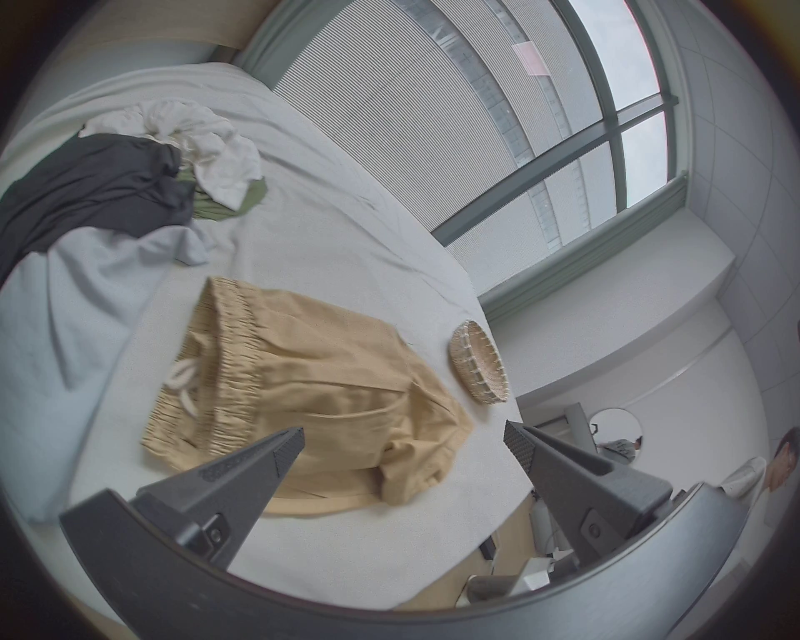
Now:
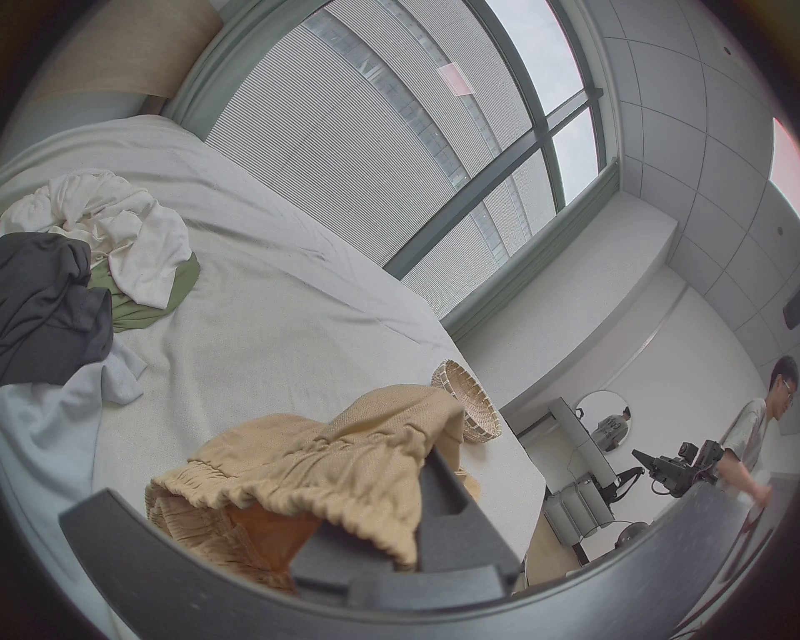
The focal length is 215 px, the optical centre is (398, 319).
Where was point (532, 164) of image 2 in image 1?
[599, 155]
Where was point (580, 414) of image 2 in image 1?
[594, 430]
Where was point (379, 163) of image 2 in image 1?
[441, 128]
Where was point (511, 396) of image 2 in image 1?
[532, 387]
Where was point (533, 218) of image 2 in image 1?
[595, 210]
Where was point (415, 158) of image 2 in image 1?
[478, 128]
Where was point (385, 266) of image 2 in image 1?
[434, 230]
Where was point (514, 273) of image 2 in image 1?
[563, 264]
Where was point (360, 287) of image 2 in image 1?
[404, 240]
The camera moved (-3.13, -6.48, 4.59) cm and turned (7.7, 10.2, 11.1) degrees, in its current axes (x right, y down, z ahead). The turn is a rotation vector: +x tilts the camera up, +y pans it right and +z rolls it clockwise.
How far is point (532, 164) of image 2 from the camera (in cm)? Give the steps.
Same point in image 1: (599, 155)
Lens distortion: too large to triangulate
Depth ≈ 123.8 cm
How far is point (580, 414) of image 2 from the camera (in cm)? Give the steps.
Same point in image 1: (594, 430)
Lens distortion: too large to triangulate
Depth ≈ 177.4 cm
